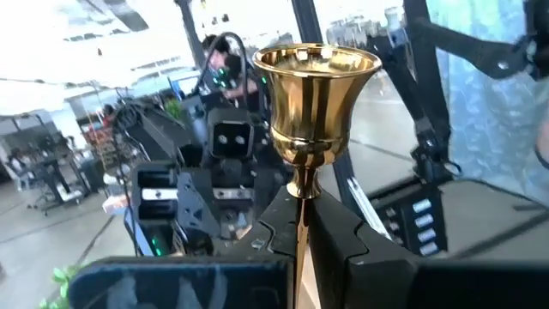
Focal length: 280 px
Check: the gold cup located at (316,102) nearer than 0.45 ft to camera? Yep.
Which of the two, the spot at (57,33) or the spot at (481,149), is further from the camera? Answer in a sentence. Seen from the camera, of the spot at (57,33) and the spot at (481,149) the further one is the spot at (57,33).
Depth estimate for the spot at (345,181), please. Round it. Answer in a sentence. Looking through the camera, the spot at (345,181) is about 2 ft away.
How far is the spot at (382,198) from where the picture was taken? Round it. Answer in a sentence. The spot at (382,198) has a depth from the camera of 2 ft.
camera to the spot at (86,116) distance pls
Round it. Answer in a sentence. The spot at (86,116) lies at roughly 16 ft from the camera.
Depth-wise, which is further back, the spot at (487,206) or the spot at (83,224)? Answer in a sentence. Of the pair the spot at (487,206) and the spot at (83,224), the one farther out is the spot at (83,224).
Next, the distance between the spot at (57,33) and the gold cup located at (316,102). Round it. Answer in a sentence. The segment joining the spot at (57,33) and the gold cup located at (316,102) has a length of 19 ft.
